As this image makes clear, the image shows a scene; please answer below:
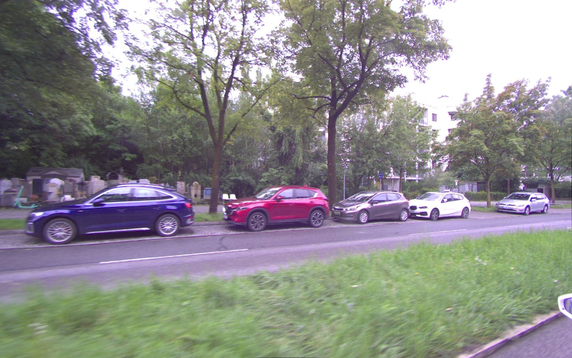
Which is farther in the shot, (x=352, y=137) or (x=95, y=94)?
(x=352, y=137)

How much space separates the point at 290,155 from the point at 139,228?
1877 cm

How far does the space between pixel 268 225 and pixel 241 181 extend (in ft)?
55.5

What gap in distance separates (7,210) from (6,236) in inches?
225

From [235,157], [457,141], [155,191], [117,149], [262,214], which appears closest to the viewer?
[155,191]

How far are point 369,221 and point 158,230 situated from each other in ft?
27.3

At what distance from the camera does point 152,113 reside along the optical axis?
2710cm

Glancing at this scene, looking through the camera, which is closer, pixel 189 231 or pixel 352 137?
pixel 189 231

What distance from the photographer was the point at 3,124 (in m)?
19.5

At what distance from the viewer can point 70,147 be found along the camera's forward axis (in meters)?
26.2

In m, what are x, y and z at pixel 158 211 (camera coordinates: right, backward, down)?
(-4.16, -9.45, 0.95)

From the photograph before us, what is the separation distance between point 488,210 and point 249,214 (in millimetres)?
17391

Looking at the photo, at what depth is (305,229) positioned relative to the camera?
10162 mm

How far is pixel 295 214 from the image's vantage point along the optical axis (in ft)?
39.0

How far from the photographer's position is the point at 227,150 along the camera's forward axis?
2691 cm

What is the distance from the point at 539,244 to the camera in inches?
210

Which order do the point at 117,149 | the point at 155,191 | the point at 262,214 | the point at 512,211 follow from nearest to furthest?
the point at 155,191
the point at 262,214
the point at 512,211
the point at 117,149

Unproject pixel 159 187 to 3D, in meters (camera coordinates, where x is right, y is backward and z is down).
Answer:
(-4.19, -9.57, 0.19)

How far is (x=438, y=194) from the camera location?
16045 millimetres

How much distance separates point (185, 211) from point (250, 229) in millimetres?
2349

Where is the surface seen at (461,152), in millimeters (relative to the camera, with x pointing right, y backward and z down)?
(15115, -25520, -2412)

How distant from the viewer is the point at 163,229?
9500mm

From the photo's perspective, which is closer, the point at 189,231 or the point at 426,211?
the point at 189,231
